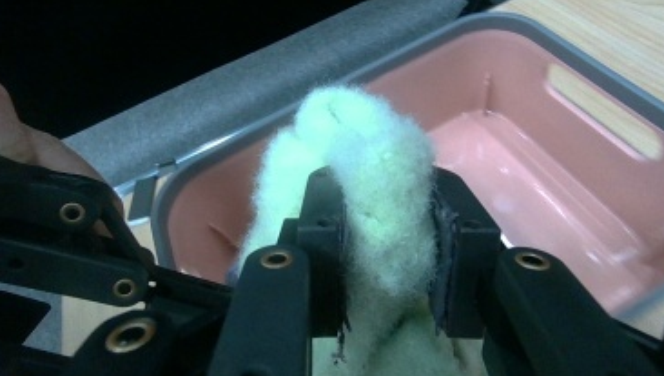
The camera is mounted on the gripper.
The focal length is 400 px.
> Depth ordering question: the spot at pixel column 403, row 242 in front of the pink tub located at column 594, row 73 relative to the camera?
yes
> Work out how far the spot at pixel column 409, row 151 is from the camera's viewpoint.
The spot at pixel column 409, row 151 sits about 9.5 centimeters away.
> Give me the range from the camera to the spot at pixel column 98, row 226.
Roughly 10.3 centimeters.
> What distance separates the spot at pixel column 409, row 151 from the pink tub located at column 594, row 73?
18.7 centimeters
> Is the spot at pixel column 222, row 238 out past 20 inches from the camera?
no
